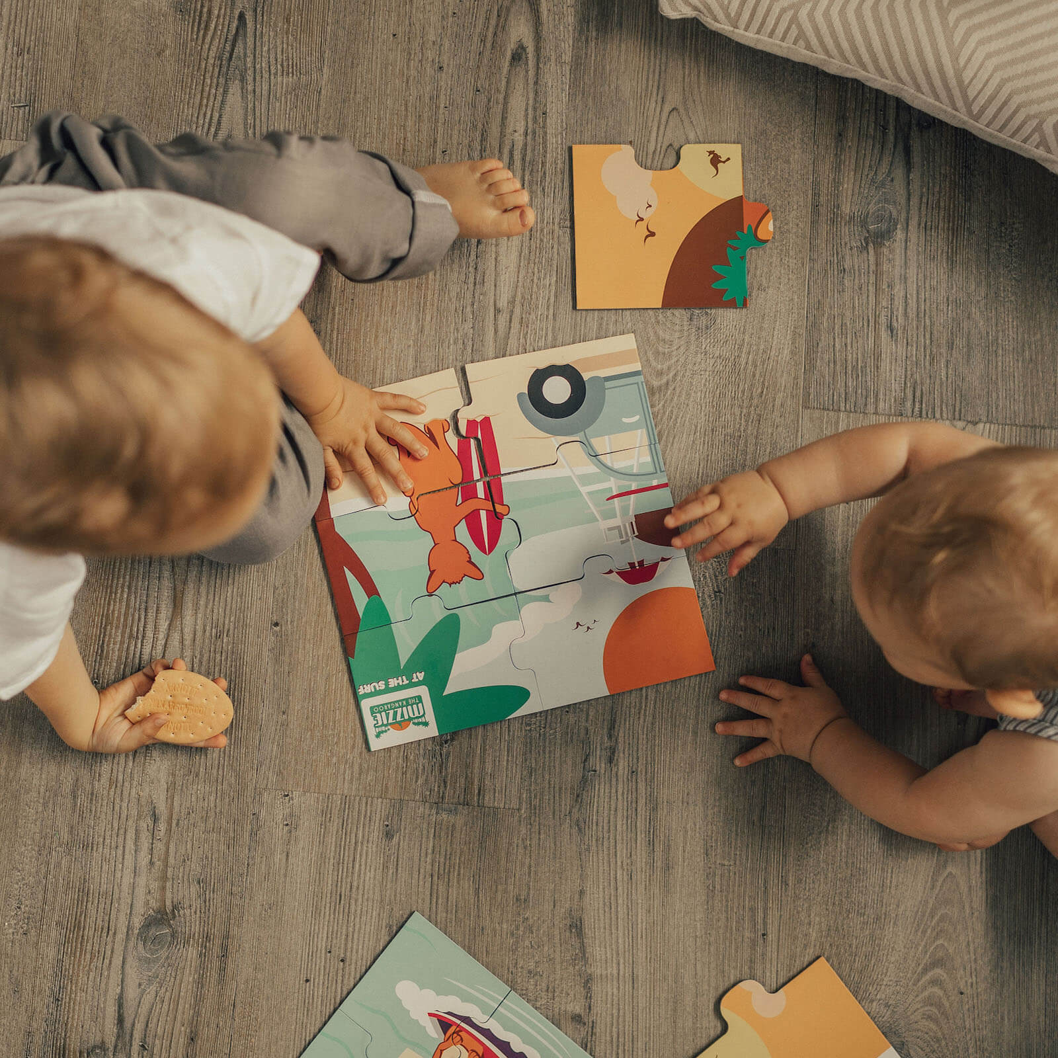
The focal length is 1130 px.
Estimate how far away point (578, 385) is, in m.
0.844
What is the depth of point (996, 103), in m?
0.806
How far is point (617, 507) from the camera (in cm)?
84.2
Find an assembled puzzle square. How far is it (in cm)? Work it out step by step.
Pixel: (513, 550)
Edge pixels: (377, 747), (640, 369)
Span in the image = sqrt((640 - 377)**2 + (747 - 369)**2) = 460 px
Physical span ~ 34.1 cm
Depth = focal length * physical span / span in the image = 1130 * 34.1 / 460 = 83.8 cm
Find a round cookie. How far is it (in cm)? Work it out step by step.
Pixel: (184, 707)
Edge pixels: (137, 699), (232, 714)
Span in the image = sqrt((232 - 137)**2 + (714 - 699)**2) = 96 px
Physical span ~ 7.0 cm
Depth = focal length * physical span / span in the image = 1130 * 7.0 / 96 = 82.4 cm
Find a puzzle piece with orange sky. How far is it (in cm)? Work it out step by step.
Pixel: (664, 230)
Edge pixels: (574, 227), (772, 230)
Span in the image = sqrt((772 - 574)**2 + (230 - 227)**2) = 198 px
Physical span ~ 14.8 cm
Depth = focal length * physical span / span in the image = 1130 * 14.8 / 198 = 84.5 cm
